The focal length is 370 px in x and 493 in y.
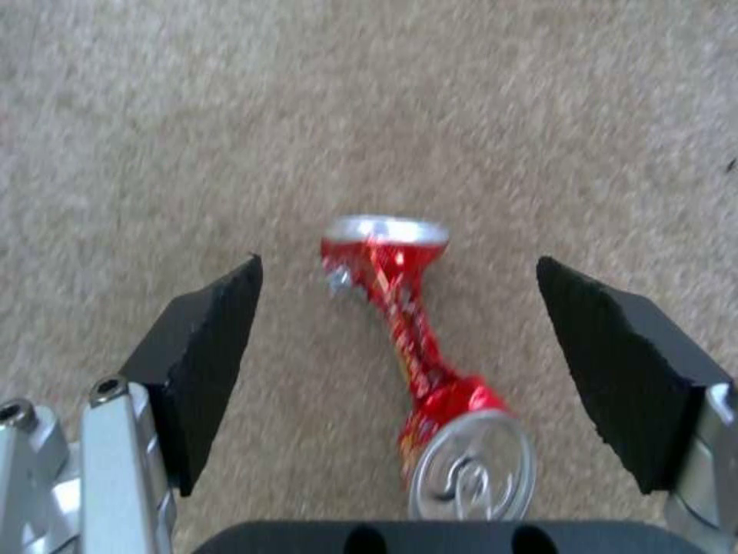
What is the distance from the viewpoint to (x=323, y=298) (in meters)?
0.187

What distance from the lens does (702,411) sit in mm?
74

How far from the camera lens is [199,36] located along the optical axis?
8.23 inches

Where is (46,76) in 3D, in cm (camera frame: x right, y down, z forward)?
(-17.8, -8.3, 20.2)

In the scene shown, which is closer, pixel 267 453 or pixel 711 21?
pixel 267 453

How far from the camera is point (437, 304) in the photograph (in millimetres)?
190

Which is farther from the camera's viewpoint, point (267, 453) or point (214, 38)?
point (214, 38)

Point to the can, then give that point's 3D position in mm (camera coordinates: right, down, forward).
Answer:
[407, 338], at (16, 19, 160)

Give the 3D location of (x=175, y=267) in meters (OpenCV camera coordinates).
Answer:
(-0.099, -0.004, 0.187)

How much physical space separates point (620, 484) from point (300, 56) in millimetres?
232

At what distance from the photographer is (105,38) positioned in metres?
0.207

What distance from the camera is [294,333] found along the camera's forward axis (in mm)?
184

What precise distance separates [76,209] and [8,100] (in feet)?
0.206

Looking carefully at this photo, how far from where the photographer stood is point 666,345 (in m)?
0.083

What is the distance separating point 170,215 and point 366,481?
14.1 centimetres

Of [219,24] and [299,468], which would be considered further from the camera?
[219,24]

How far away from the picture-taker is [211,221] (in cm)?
19.2

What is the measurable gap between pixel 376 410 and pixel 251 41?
0.166 meters
